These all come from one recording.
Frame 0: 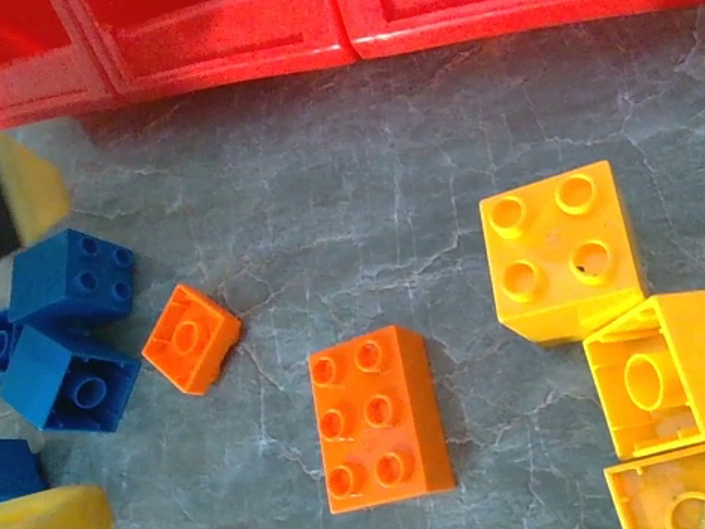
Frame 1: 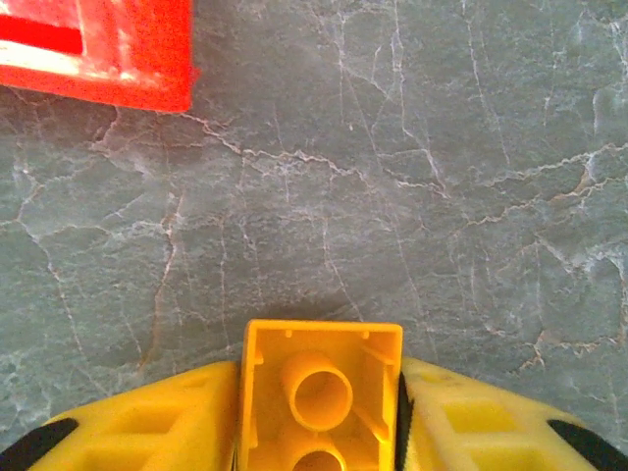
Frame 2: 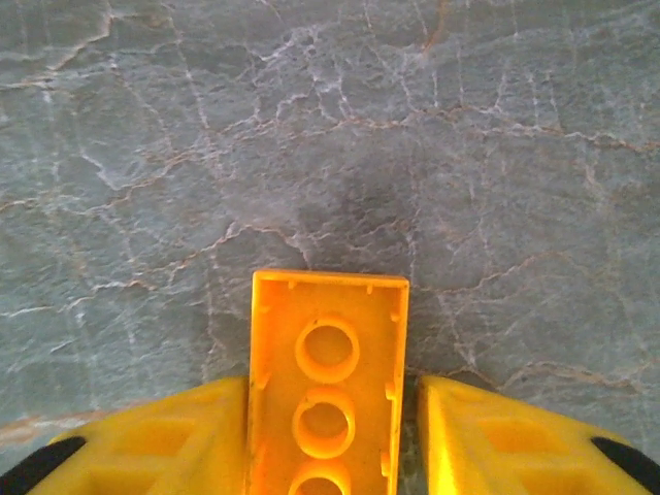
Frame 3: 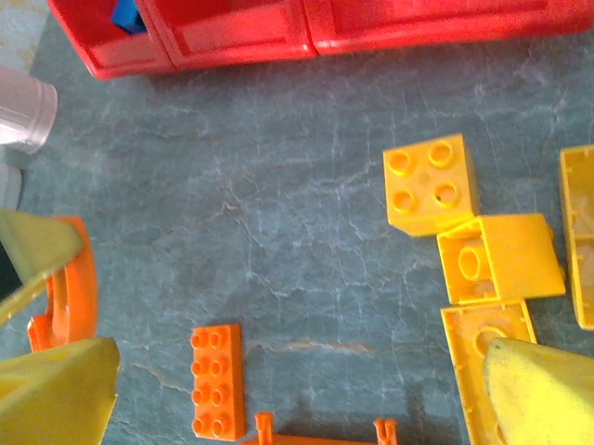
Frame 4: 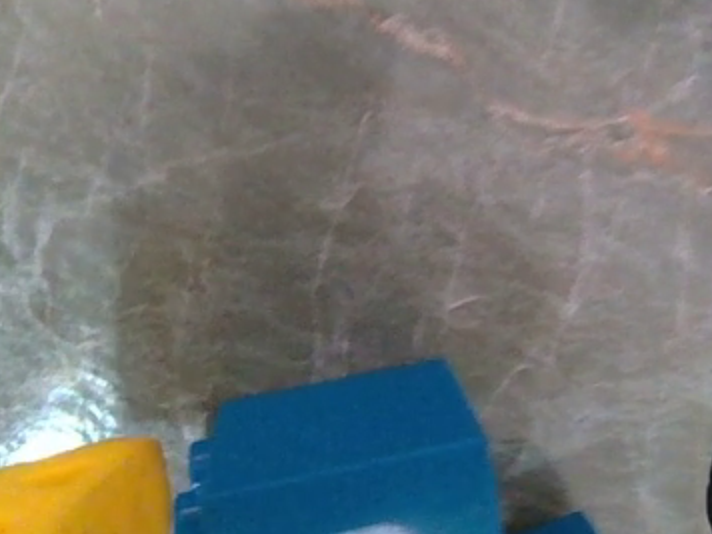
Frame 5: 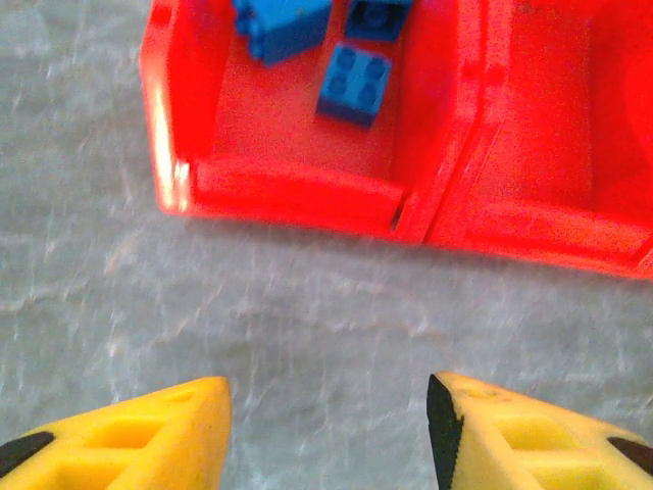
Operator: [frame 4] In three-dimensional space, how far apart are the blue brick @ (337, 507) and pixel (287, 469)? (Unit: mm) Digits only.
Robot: 8
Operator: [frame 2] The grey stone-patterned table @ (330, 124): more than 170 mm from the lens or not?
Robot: no
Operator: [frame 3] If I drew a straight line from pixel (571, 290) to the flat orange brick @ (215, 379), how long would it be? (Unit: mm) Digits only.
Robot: 187
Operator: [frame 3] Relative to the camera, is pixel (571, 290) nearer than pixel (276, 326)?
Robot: yes
